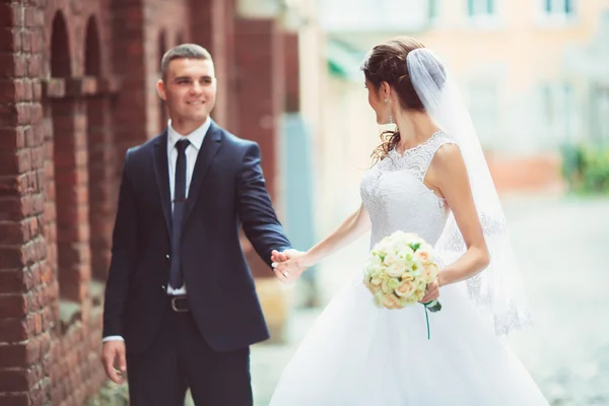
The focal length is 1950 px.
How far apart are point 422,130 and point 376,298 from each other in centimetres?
85

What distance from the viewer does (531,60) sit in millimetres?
58841

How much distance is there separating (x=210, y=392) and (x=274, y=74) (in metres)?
11.2

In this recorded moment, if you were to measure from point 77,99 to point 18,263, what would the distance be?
9.80 feet

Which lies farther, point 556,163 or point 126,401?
point 556,163

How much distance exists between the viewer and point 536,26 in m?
58.6

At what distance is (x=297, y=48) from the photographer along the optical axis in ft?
78.9

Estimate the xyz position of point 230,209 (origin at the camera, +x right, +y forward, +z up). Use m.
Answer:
(-0.30, 7.99, -0.03)

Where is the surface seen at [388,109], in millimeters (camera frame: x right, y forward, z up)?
(316, 7349, 355)

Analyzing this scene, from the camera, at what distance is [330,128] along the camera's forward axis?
147 ft

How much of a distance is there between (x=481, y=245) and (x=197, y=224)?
1439 millimetres

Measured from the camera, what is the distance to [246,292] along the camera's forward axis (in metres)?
8.03

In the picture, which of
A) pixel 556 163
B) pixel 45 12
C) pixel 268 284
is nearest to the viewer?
pixel 45 12

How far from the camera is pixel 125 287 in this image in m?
8.00

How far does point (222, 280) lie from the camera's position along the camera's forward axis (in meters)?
7.94

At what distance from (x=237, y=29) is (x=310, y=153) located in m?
3.47

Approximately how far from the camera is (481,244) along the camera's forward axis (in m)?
6.94

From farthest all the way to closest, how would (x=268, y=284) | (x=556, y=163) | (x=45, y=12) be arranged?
(x=556, y=163) > (x=268, y=284) > (x=45, y=12)

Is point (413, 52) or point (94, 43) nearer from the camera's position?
point (413, 52)

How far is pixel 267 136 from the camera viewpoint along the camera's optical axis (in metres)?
18.6

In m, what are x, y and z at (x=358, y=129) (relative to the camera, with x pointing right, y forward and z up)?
(1.55, 55.73, 2.11)

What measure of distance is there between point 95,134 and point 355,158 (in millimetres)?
42130
